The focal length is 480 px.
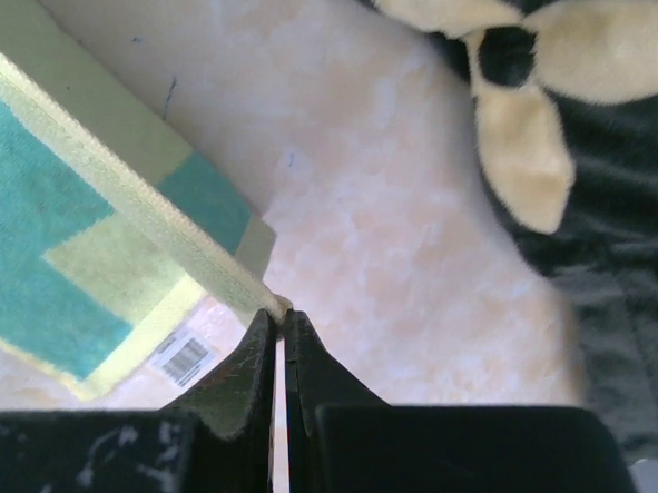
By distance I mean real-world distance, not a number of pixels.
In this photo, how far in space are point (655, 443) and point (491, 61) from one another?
10.89 inches

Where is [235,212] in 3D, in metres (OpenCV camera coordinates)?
(-0.047, -0.017, 0.237)

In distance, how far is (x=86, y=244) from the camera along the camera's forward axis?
8.90 inches

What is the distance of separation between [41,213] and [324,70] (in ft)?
0.50

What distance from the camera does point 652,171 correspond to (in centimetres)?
18.2

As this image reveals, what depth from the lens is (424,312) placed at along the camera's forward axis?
30.0 centimetres

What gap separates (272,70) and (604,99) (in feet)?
0.47

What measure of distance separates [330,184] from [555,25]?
124mm

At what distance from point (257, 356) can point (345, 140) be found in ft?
0.58

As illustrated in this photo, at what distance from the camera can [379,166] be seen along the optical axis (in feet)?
0.87

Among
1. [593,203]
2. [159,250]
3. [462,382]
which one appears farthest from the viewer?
[462,382]

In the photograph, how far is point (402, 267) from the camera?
287 millimetres

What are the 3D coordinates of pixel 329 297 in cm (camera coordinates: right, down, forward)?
(-0.1, 2.9, 27.6)

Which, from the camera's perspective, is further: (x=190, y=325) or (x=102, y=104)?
(x=190, y=325)

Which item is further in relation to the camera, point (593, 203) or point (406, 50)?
point (406, 50)

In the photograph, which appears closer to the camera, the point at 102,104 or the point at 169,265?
the point at 102,104

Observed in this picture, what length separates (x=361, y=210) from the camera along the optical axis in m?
0.27

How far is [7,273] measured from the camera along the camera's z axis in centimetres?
21.7

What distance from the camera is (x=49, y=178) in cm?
21.3

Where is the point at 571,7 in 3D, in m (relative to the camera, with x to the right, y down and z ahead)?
(0.078, -0.078, 0.161)

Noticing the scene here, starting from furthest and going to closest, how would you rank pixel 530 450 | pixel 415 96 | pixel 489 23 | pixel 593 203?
pixel 415 96
pixel 593 203
pixel 489 23
pixel 530 450

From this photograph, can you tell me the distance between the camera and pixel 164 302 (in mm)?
246
